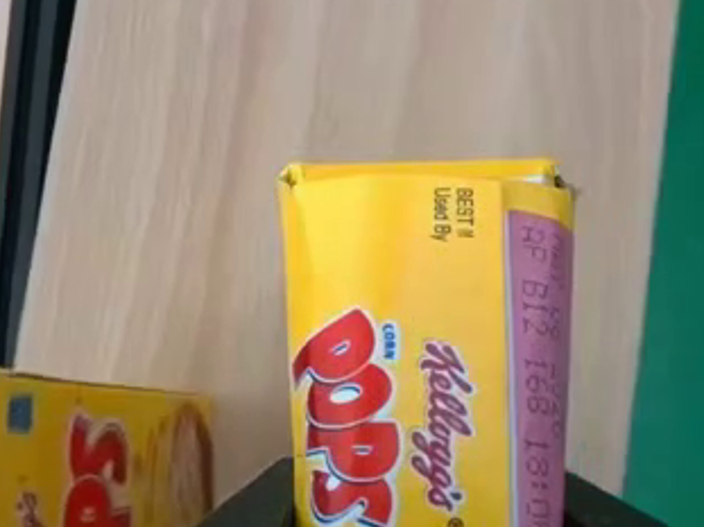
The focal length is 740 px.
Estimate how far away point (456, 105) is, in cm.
23.2
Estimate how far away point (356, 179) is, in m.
0.083
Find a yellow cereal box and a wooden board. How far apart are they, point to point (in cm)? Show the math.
Yellow cereal box: pixel (428, 243), depth ~ 8.2 cm
Wooden board: pixel (263, 57), depth ~ 24.0 cm
Gap across the image ~ 9.4 cm
Depth gap = 24.0 - 8.2 = 15.8 cm
Total distance = sqrt(gap across the image**2 + depth gap**2) = sqrt(9.4**2 + 15.8**2) = 18.4 cm
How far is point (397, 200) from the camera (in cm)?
8.3
